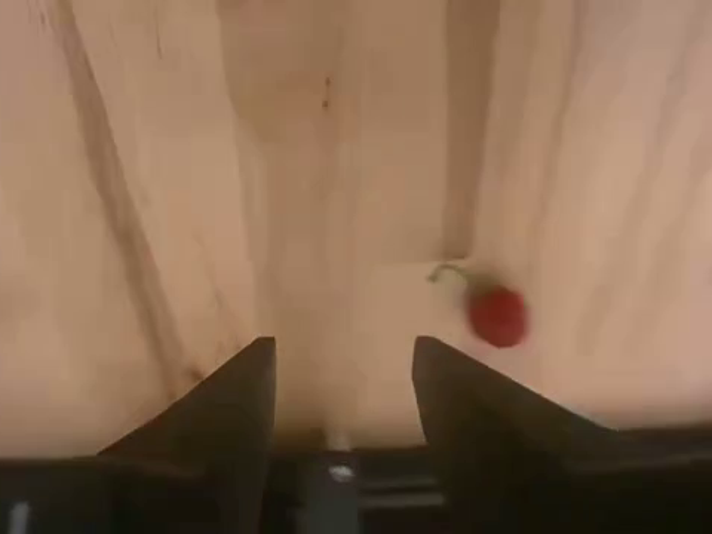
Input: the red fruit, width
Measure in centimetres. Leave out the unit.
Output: 2.3
